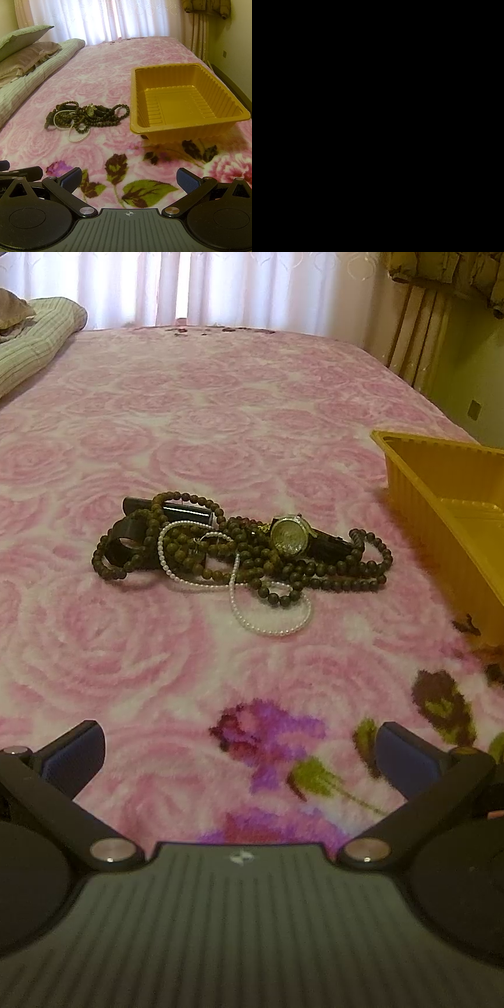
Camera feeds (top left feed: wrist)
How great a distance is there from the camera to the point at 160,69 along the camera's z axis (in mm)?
375

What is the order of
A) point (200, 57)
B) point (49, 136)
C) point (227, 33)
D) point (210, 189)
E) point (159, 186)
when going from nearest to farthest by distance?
point (210, 189)
point (159, 186)
point (49, 136)
point (227, 33)
point (200, 57)

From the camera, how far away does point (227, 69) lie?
1.453 metres

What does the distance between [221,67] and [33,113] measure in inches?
85.34

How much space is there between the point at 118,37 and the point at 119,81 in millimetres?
1541

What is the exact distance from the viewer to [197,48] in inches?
63.83

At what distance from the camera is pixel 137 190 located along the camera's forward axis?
0.200m

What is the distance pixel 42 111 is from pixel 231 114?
52.9 centimetres

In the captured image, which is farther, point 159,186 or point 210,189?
point 159,186

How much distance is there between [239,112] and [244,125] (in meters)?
0.090

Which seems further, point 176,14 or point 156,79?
point 176,14

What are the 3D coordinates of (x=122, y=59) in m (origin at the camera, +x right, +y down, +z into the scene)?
(-0.018, -0.364, 0.735)

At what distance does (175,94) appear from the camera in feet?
1.229

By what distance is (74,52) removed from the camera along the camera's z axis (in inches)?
41.59

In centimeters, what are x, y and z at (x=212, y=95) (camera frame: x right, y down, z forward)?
(20.6, -7.5, 29.7)

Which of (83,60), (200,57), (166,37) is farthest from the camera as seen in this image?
(200,57)

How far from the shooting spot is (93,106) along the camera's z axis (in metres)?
0.343

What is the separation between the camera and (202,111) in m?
0.307

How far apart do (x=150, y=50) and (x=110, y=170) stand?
808mm

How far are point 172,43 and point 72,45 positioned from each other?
79.1cm

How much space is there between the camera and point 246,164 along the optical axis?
0.187 metres

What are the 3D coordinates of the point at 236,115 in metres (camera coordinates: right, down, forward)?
(0.203, -0.023, 0.209)
